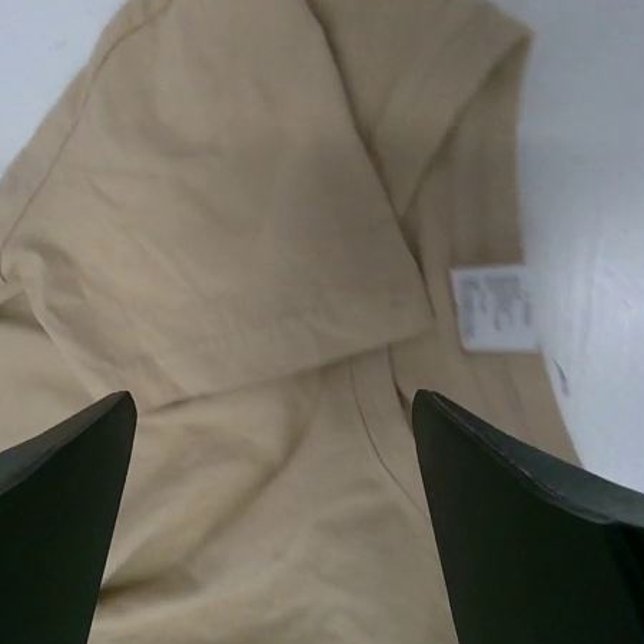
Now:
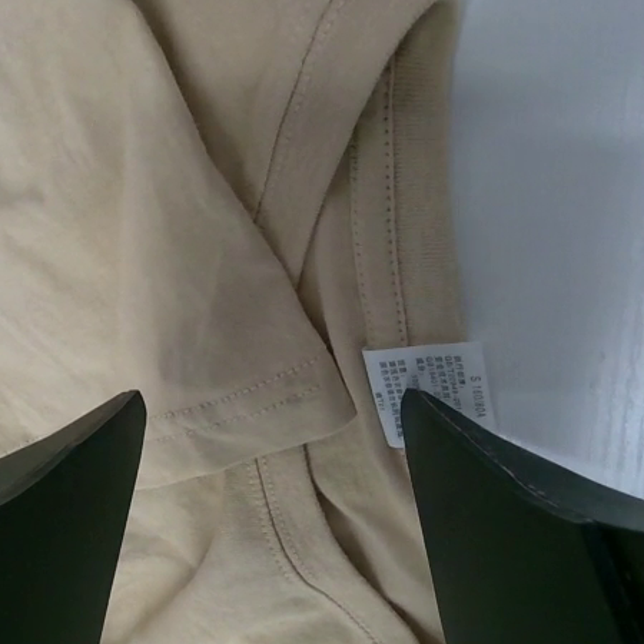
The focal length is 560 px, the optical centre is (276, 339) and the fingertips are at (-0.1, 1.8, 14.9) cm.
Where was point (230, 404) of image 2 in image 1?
[344, 306]
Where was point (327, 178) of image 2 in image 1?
[435, 146]
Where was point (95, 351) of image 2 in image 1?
[231, 274]
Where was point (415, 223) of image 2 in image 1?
[494, 181]
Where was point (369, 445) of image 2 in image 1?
[444, 345]
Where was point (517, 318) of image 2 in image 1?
[559, 251]
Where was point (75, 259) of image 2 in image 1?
[233, 200]
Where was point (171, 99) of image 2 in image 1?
[335, 89]
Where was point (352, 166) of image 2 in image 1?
[455, 139]
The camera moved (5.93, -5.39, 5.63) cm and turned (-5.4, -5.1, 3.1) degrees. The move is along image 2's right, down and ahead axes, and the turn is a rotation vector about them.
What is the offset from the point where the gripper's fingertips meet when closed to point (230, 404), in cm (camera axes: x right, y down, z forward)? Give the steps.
Match in image 1: (344, 306)
Lens distortion: small
With the camera's turn undone = (344, 306) rotated by (5.4, 5.1, -3.1) degrees = (393, 247)
Shift in x = 393 − 230 = 163 px
Pixels from centre = 393 − 276 = 117 px
Depth = (focal length × move right − pixels from centre × move ahead) / shift = (560 × 5.93 − 117 × 5.63) / 163 = (3320.8 − 658.71) / 163 = 2662.09 / 163 = 16.3 cm
Right of the camera = (x − centre x) × depth / focal length = (230 − 276) × 16.3 / 560 = -1.3 cm
Down from the camera = (y − centre y) × depth / focal length = (404 − 339) × 16.3 / 560 = 1.9 cm
From the fingertips = (right, down, depth) − fingertips = (-1.3, 1.9, 16.3) − (-0.1, 1.8, 14.9) = (-1.2, 0.1, 1.4) cm
Between the fingers? maybe
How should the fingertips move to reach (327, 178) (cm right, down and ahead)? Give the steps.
Match in image 1: (435, 146)
Lens distortion: small
With the camera's turn undone = (435, 146) rotated by (5.4, 5.1, -3.1) degrees = (485, 67)
Shift in x = 485 − 327 = 158 px
Pixels from centre = 485 − 276 = 209 px
Depth = (focal length × move right − pixels from centre × move ahead) / shift = (560 × 5.93 − 209 × 5.63) / 158 = (3320.8 − 1176.67) / 158 = 2144.13 / 158 = 13.6 cm
Right of the camera = (x − centre x) × depth / focal length = (327 − 276) × 13.6 / 560 = 1.2 cm
Down from the camera = (y − centre y) × depth / focal length = (178 − 339) × 13.6 / 560 = -3.9 cm
From the fingertips = (right, down, depth) − fingertips = (1.2, -3.9, 13.6) − (-0.1, 1.8, 14.9) = (1.3, -5.7, -1.3) cm
Between the fingers? no
